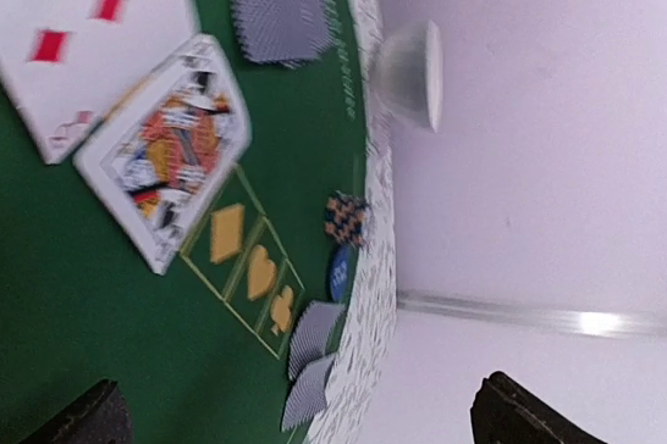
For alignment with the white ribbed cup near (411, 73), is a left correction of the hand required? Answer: No.
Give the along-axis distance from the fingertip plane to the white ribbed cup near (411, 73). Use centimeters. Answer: About 32.2 cm.
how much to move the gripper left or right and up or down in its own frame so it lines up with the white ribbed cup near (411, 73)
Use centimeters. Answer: Right 10.8 cm; up 3.0 cm.
